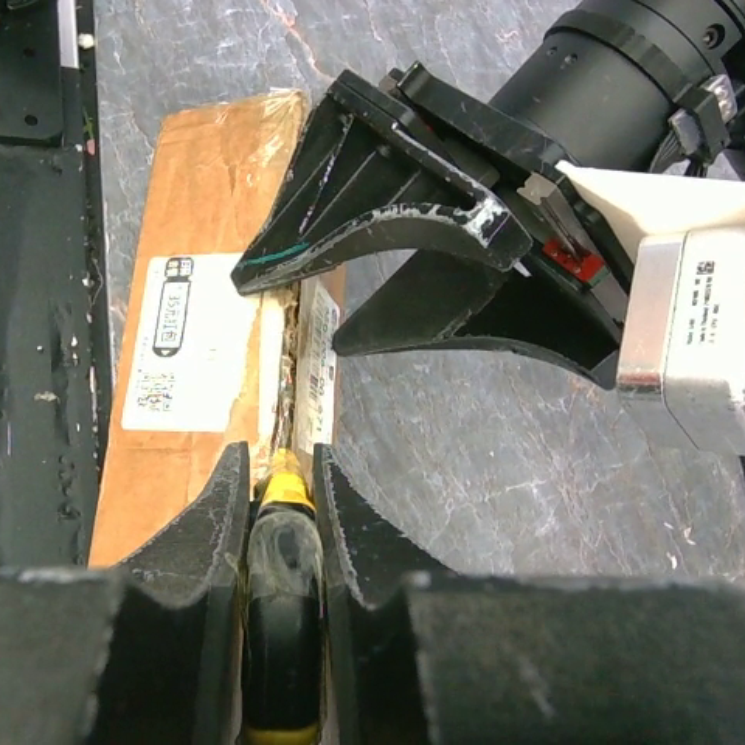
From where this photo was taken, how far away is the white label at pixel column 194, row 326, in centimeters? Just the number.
24.0
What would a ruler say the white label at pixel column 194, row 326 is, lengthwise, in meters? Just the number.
0.072
